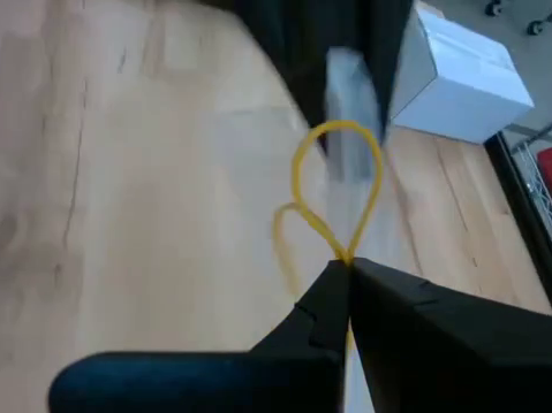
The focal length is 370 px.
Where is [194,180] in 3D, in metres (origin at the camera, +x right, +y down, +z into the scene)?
(-0.060, -0.020, 0.285)

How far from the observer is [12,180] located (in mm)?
238

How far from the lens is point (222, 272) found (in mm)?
261

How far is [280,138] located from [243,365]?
1.025 ft

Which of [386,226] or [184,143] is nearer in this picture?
[184,143]

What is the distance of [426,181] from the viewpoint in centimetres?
39.4

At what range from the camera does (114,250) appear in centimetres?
24.1

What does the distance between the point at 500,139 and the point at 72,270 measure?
49.1 cm

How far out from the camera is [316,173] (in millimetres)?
333

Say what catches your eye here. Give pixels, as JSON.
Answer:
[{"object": "yellow rubber band", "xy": [335, 183]}]

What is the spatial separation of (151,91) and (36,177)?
109 millimetres

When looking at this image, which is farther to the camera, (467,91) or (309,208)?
(467,91)

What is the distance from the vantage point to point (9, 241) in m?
0.222

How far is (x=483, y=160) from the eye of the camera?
460 millimetres

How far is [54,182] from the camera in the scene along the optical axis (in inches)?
9.69

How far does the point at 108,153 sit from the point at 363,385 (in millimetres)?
242

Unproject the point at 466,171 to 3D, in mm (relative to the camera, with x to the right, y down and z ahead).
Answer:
(230, -42, 431)

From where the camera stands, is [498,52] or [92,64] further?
[498,52]
